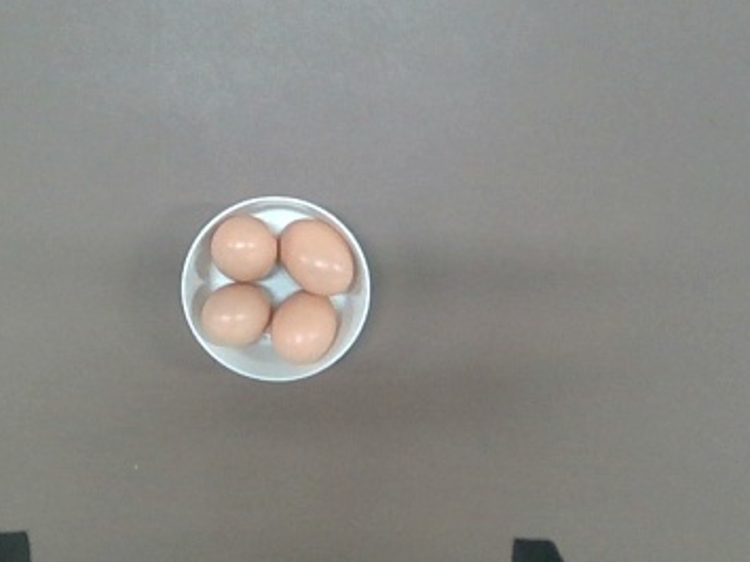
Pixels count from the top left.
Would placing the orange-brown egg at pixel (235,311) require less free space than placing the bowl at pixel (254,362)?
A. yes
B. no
A. yes
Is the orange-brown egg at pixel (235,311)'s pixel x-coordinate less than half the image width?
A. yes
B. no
A. yes
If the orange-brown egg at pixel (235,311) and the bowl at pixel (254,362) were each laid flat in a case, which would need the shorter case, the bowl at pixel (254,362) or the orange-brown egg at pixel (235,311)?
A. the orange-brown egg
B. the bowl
A. the orange-brown egg
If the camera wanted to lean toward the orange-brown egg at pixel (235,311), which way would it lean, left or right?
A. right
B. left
B. left
